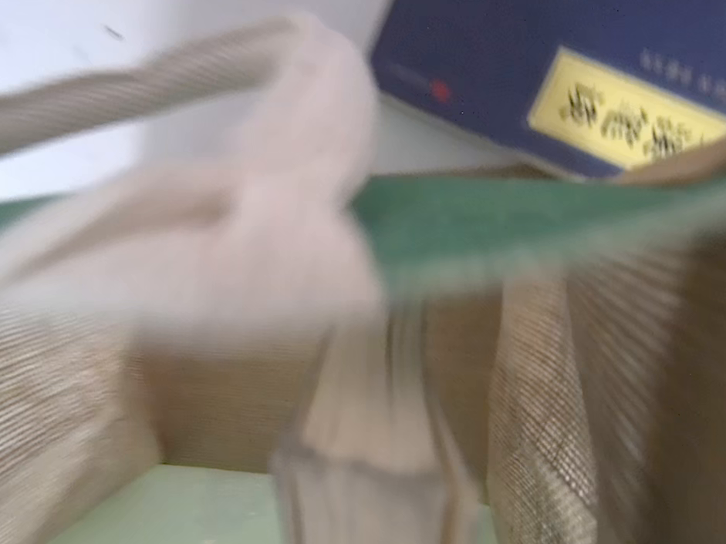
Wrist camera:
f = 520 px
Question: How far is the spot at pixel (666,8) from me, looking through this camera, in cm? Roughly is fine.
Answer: Roughly 22 cm from the viewpoint.

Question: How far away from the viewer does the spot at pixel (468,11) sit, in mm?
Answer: The camera is 245 mm from the spot at pixel (468,11).

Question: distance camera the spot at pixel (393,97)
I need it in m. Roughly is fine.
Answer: It's 0.26 m away.

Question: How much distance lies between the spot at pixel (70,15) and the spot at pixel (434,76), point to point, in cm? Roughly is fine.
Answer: Estimated: 22 cm.

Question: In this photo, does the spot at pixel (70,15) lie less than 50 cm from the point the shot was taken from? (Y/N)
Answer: Y

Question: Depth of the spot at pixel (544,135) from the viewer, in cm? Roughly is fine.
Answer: The camera is 24 cm from the spot at pixel (544,135).

